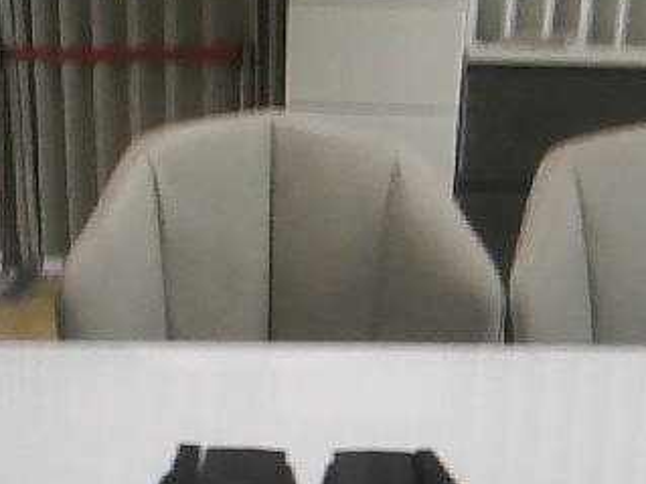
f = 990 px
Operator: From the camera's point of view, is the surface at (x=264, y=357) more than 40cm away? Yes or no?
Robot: Yes.
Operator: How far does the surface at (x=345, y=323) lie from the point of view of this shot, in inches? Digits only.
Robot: 45.2
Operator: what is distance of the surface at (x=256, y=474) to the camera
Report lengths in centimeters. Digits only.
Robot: 10.6
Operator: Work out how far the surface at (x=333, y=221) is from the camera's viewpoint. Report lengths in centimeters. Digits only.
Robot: 115.5
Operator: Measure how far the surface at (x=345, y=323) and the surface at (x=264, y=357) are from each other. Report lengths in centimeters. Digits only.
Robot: 30.2
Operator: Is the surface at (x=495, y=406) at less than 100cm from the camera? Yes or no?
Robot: Yes.
